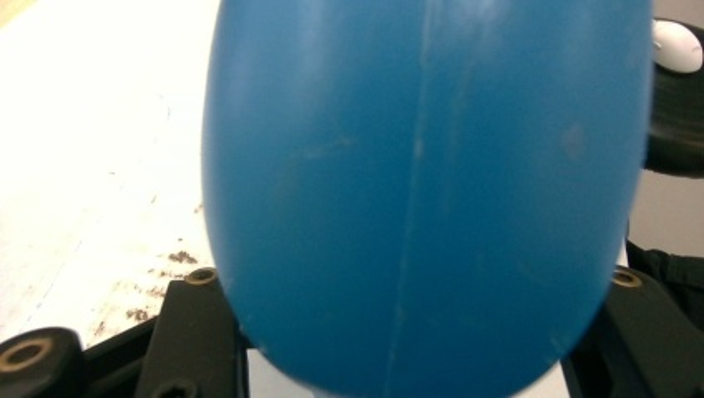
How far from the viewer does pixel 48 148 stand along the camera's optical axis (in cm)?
24.5

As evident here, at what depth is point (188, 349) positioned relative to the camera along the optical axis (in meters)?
0.06

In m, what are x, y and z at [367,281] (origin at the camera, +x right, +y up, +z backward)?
(0.002, -0.012, -0.055)

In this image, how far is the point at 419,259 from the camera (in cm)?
5.3

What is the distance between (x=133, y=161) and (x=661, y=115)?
59.6cm

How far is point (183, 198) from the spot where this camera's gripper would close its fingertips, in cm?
15.8

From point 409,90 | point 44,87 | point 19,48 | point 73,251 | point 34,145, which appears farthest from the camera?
point 19,48

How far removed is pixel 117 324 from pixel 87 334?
14 mm

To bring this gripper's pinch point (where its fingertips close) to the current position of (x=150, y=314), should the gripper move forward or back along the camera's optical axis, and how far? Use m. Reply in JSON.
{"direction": "forward", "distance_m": 0.072}

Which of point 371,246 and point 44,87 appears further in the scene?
point 44,87

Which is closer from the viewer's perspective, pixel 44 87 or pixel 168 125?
pixel 168 125

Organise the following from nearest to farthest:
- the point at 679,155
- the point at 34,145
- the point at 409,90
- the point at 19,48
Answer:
1. the point at 409,90
2. the point at 34,145
3. the point at 19,48
4. the point at 679,155

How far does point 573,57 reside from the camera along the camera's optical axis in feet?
0.15

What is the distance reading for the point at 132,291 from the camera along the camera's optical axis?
0.19 m

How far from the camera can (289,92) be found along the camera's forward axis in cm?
5.1

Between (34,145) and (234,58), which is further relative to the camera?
(34,145)

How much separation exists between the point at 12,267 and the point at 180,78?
6.49 inches

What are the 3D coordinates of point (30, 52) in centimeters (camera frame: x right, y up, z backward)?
(-27.1, 12.4, -30.2)

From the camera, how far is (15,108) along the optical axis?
26.7cm

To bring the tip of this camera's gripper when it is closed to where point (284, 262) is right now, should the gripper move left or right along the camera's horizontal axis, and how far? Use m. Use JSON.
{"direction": "left", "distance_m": 0.020}

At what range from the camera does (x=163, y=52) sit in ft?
0.98

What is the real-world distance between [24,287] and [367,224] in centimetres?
23.3

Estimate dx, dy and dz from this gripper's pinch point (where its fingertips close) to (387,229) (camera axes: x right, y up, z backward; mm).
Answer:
(-5, 3, 62)

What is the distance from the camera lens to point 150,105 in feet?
0.87

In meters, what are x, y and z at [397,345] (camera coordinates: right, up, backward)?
(0.007, -0.024, -0.058)

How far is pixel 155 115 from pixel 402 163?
265 mm

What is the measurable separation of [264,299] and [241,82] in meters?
0.04
